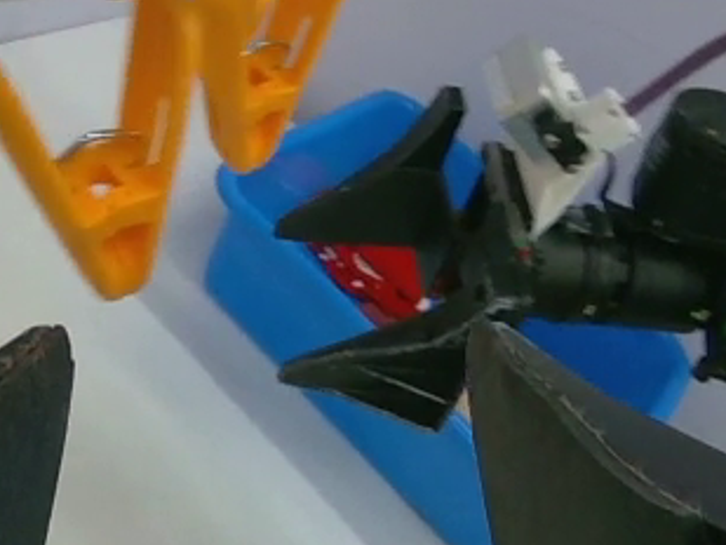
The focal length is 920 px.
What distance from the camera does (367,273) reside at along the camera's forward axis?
0.89 meters

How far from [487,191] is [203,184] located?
491 mm

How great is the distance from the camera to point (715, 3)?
31.27 inches

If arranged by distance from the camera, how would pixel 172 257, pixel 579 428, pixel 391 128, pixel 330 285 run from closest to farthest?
1. pixel 579 428
2. pixel 330 285
3. pixel 172 257
4. pixel 391 128

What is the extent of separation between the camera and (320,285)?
0.69 m

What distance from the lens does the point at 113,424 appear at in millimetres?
671

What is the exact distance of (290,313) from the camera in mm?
736

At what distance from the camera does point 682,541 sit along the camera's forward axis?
0.251 feet

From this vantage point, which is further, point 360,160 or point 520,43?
point 360,160

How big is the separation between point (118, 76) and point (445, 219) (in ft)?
1.85

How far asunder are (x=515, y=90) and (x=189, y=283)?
18.62 inches

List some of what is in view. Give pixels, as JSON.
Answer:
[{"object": "orange clip", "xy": [118, 170]}]

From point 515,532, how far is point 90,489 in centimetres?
55.8

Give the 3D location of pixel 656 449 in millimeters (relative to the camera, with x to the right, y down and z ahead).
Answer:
(30, 18, 99)

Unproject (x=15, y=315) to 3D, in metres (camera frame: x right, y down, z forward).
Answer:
(-0.268, 0.034, 0.684)

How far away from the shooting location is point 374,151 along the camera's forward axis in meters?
0.95

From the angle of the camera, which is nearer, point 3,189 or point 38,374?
point 38,374

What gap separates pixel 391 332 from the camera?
418mm
